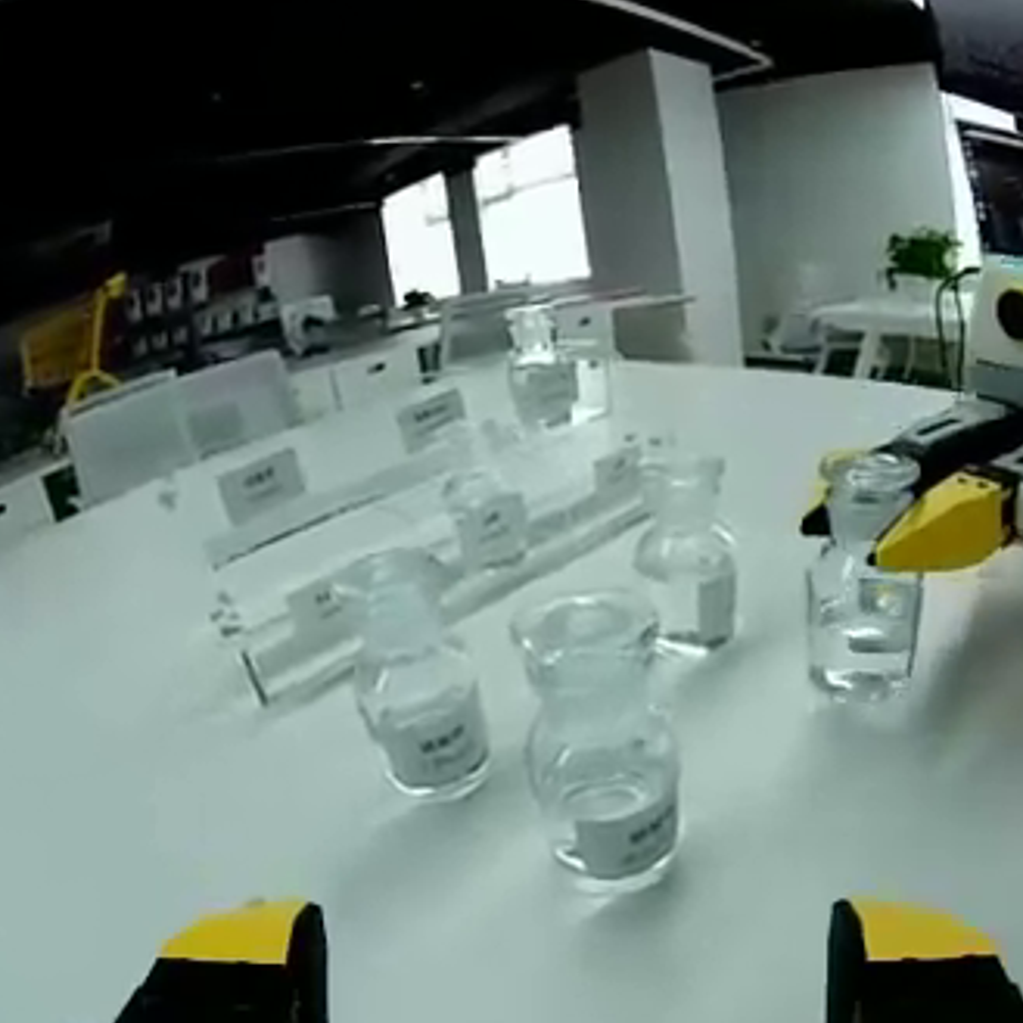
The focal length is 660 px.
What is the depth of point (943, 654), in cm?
27.8
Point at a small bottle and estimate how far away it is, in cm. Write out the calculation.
Pixel: (688, 564)
Opposite edges: (635, 556), (732, 556)
Size in the image = 732 - 635 = 97 px
Real size ≈ 4.4 cm
Distance from the camera = focal length × real size / size in the image = 660 × 4.4 / 97 = 29.9 cm
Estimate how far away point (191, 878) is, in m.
0.208
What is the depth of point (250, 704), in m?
0.317
